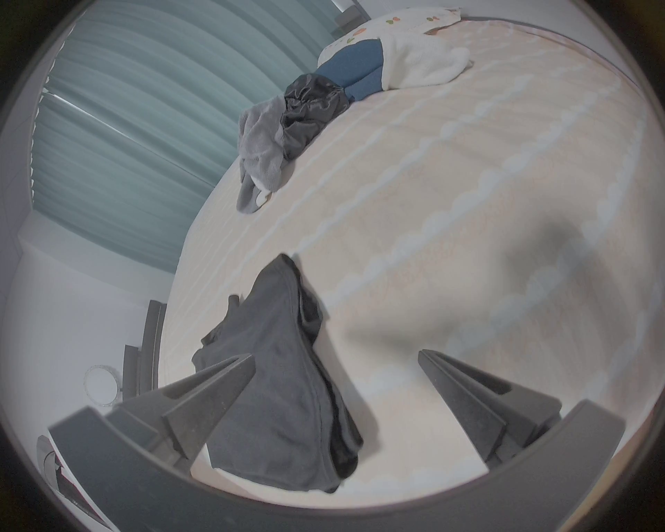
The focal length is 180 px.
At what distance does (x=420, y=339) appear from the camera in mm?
102

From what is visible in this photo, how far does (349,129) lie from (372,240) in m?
0.211

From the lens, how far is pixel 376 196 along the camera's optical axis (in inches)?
6.35

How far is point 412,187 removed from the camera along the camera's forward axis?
14.1 cm

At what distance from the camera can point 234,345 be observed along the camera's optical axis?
0.197 meters

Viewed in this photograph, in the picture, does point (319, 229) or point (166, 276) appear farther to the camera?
point (166, 276)

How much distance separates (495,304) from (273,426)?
0.197 metres

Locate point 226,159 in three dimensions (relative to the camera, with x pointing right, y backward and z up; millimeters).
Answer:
(-884, -1226, 887)

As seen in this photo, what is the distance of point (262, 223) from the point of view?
29.2 centimetres

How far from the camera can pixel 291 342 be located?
0.492 feet

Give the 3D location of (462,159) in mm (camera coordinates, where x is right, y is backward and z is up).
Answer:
(110, -117, 90)

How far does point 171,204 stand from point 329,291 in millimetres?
2049

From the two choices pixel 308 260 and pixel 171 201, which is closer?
pixel 308 260

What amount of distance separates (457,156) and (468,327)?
138mm

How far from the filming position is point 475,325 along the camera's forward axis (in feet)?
0.278

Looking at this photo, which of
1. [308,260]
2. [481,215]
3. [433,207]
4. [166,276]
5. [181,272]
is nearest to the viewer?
[481,215]

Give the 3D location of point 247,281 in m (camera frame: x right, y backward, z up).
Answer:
(-0.131, -0.259, -0.023)

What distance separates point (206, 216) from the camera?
792mm

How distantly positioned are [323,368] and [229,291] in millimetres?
239

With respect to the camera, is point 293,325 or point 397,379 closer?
point 397,379

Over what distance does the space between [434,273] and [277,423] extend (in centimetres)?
17.8

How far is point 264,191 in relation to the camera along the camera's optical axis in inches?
12.37

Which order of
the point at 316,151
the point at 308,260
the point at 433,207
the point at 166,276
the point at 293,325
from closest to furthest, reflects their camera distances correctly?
1. the point at 433,207
2. the point at 293,325
3. the point at 308,260
4. the point at 316,151
5. the point at 166,276
